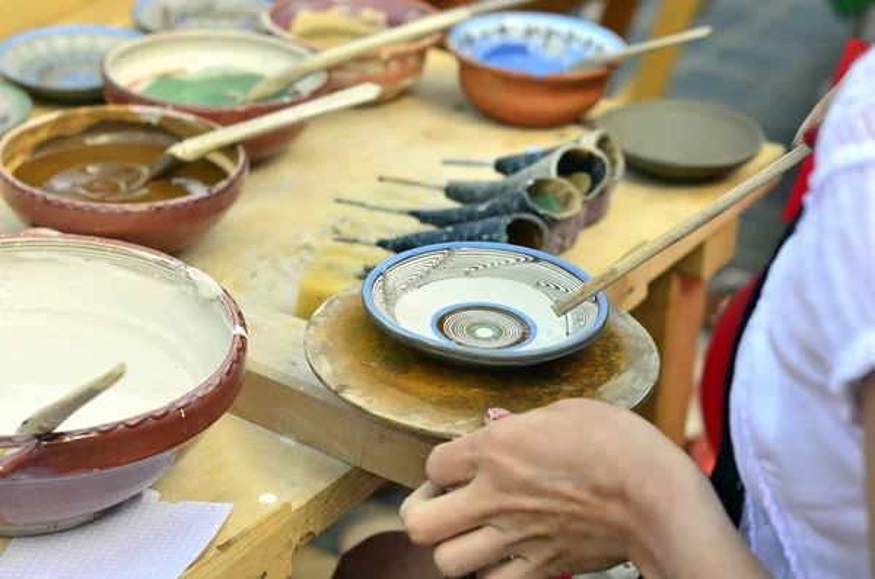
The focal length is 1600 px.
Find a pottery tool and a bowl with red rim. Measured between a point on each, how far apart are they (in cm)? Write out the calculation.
Pottery tool: at (461, 388), depth: about 92.1 cm
Bowl with red rim: at (210, 78), depth: about 135.7 cm
Difference in the image plane: about 31.3 cm
Depth difference = 135.7 - 92.1 = 43.6 cm
Total distance = sqrt(difference in the image plane^2 + depth difference^2) = sqrt(31.3^2 + 43.6^2) = 53.7 cm
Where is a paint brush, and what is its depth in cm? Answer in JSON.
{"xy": [690, 225], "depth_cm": 89.4}
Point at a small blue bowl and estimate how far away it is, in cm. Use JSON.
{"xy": [481, 304], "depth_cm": 100.4}
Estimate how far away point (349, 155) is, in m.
1.32
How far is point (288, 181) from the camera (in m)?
1.26
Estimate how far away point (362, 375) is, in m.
0.92
